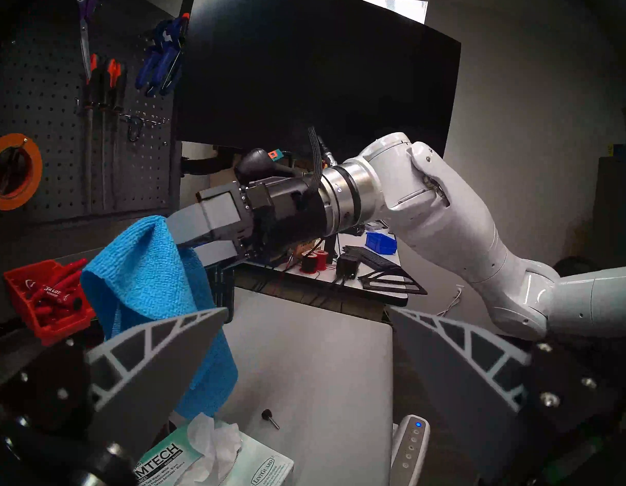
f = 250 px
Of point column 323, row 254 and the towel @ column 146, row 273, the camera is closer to the towel @ column 146, row 273.
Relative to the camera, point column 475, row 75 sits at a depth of 166.8 centimeters.
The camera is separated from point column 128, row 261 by 14.2 centimeters.
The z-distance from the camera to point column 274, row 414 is 34.2 centimeters.
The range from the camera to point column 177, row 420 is 29.8 centimeters.
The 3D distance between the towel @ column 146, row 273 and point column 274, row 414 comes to 30.4 centimeters.
